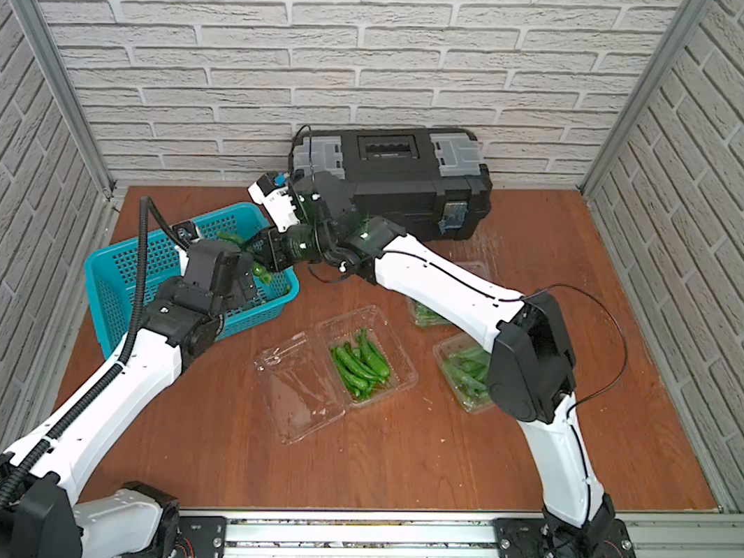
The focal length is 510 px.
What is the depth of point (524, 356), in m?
0.528
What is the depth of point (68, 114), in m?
1.078
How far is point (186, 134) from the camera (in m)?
1.164
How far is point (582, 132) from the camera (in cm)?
115.7
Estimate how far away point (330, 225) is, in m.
0.686
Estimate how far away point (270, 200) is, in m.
0.777
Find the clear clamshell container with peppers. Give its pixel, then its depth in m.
(318, 373), 0.960 m
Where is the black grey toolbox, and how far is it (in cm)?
(437, 179), 100.9 cm
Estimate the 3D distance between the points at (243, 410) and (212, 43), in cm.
69.5
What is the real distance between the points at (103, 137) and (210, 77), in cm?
31.0
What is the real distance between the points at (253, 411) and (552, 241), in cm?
74.2
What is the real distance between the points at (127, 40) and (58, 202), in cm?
36.5
